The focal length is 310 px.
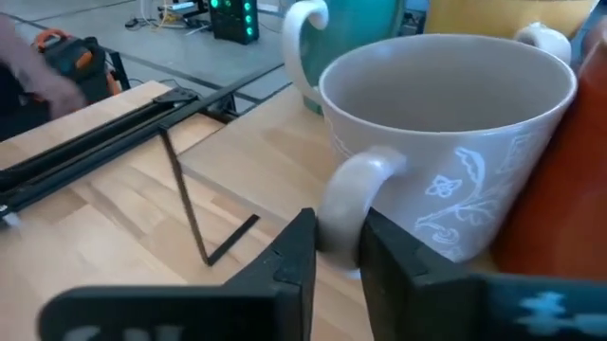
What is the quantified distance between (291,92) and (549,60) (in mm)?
221

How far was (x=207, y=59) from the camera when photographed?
288.3cm

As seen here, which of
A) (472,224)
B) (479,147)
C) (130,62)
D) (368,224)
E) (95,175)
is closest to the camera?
(368,224)

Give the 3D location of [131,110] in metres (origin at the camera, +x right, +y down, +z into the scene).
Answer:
(-0.302, -0.105, 0.538)

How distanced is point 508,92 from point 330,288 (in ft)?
0.78

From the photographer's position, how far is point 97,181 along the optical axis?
43.5 centimetres

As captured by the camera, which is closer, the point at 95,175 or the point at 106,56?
the point at 95,175

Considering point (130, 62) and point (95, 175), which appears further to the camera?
point (130, 62)

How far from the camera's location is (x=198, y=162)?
23.1 cm

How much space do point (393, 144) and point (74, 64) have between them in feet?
6.56

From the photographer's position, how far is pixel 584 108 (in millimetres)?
116

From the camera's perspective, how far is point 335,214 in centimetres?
9.3

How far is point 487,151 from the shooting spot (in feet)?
0.37

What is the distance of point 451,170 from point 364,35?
154mm

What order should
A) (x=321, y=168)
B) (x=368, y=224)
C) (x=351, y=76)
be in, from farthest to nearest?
1. (x=321, y=168)
2. (x=351, y=76)
3. (x=368, y=224)

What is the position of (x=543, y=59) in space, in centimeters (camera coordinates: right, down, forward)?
(11.1, -5.1, 14.0)

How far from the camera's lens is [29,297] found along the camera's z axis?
30.6 centimetres

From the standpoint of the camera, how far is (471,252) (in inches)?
6.16

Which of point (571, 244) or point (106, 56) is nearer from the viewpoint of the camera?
point (571, 244)

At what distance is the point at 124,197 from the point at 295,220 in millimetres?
400

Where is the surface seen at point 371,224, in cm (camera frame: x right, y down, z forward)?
(1.9, 1.5, 8.5)

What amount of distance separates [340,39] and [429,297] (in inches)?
8.59

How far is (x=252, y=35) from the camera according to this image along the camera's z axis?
3.23m
